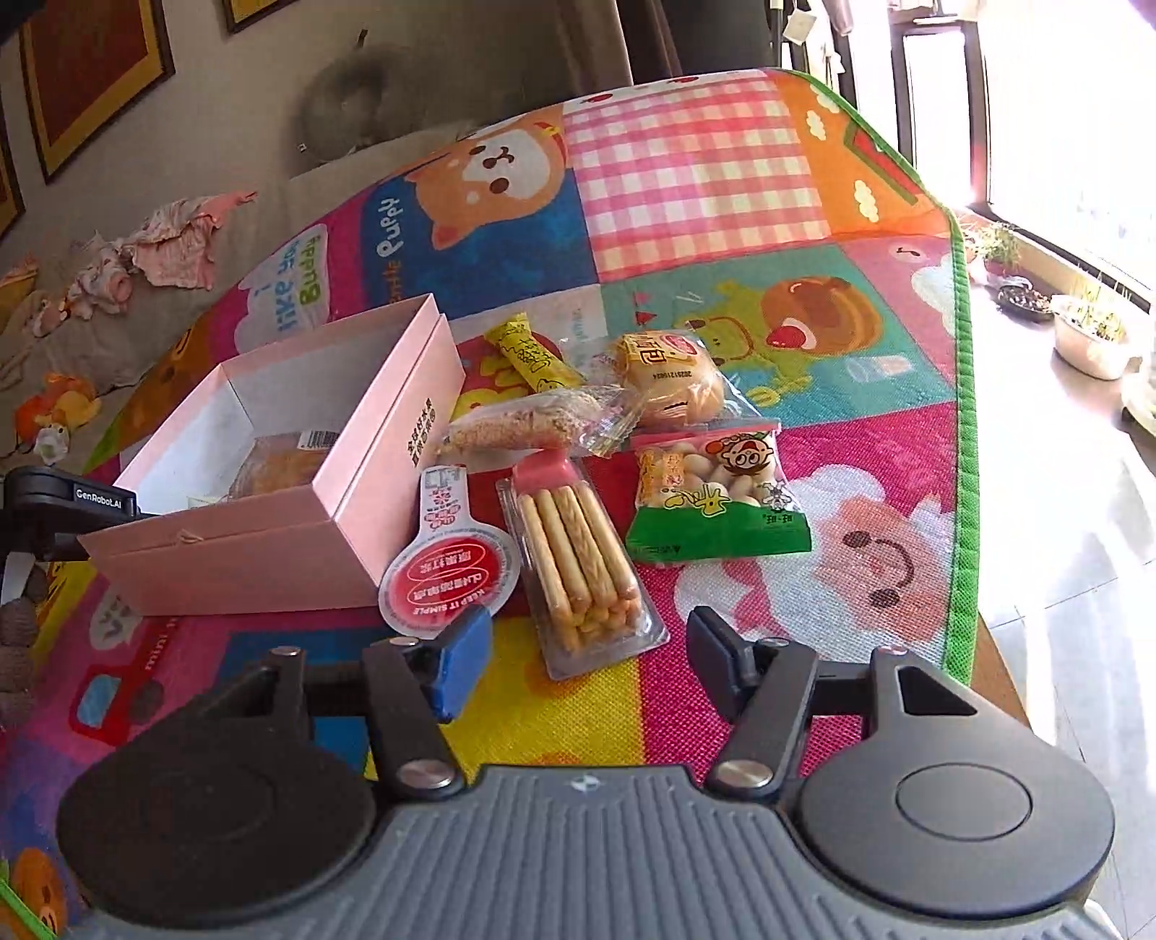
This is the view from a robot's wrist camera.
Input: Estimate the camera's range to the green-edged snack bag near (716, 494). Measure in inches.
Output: Estimated at 8.4 inches.
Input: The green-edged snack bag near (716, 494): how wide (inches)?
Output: Best guess: 2.4 inches.
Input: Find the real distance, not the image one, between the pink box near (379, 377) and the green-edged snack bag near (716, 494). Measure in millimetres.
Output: Around 162 millimetres, point to point.
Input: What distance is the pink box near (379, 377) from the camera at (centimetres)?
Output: 24.0 centimetres from the camera.
